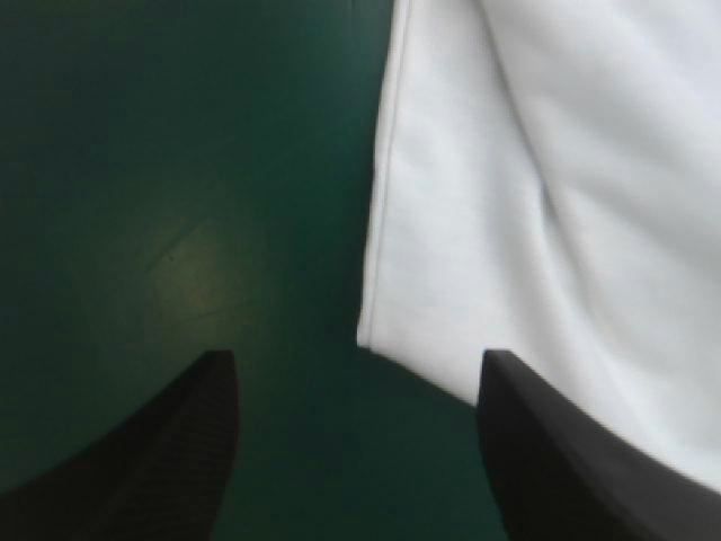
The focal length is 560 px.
distance camera to the spot at [712, 396]: 19.4 centimeters
estimated depth of the spot at [411, 351]: 20.2 centimeters
nearer item, the spot at [73, 413] vs the spot at [606, 202]: the spot at [606, 202]
Distance (the spot at [712, 396], the spot at [695, 52]): 11.5 centimeters
nearer the camera, the spot at [695, 52] or the spot at [480, 481]: the spot at [695, 52]
